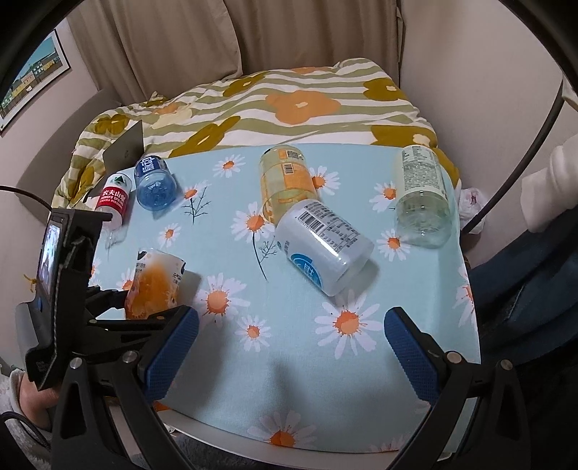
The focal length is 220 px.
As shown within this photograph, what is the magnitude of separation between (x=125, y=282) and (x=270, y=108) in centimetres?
76.1

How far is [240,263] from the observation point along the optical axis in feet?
0.805

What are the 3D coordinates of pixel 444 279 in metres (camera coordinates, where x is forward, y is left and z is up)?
(0.184, -0.157, -0.034)

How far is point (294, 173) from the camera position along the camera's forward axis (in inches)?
8.70

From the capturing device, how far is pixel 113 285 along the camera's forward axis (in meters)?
0.258

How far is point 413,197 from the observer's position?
0.196 metres

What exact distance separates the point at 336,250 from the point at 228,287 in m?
0.127

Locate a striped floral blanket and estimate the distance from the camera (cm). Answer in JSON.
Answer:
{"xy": [289, 109], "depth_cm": 73.8}

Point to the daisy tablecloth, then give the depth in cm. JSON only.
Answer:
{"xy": [289, 379], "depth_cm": 17.8}

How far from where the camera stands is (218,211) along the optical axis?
0.946 feet

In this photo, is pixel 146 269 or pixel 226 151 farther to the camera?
pixel 226 151

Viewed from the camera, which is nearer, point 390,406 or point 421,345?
point 421,345

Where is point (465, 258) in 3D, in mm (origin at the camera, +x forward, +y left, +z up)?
(625, -642, -45)

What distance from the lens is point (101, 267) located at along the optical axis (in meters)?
0.280

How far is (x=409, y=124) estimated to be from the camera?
523mm

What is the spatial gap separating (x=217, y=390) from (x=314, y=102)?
3.039ft

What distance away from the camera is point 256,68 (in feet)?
3.618

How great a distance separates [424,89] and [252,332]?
4.030 feet

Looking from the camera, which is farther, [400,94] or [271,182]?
[400,94]
